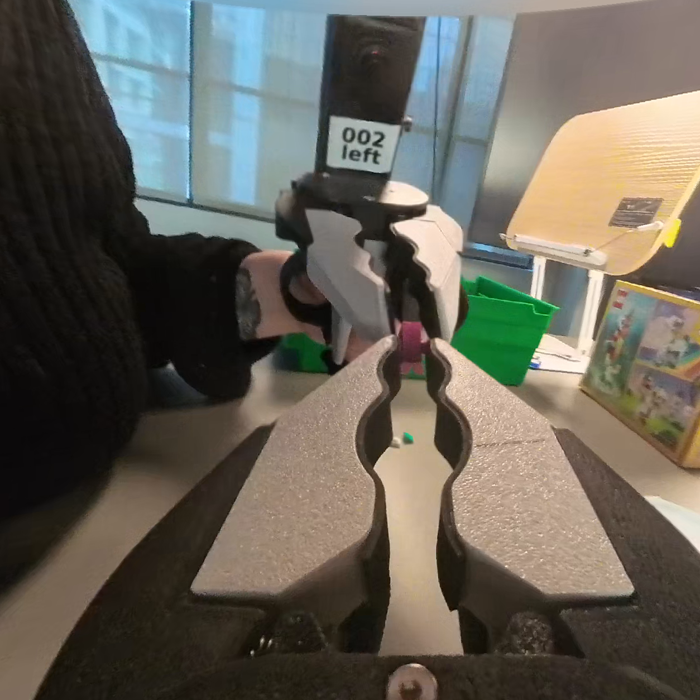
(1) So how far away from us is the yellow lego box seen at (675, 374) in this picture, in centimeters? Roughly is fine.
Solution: 38 cm
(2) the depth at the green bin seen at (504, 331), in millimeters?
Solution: 478 mm
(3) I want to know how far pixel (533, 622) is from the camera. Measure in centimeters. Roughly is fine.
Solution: 5 cm
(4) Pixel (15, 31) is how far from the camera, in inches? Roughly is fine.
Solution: 9 in
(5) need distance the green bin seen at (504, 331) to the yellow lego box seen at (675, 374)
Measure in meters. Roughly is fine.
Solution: 0.17 m
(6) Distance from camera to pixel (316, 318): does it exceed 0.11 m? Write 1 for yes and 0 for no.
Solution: 1
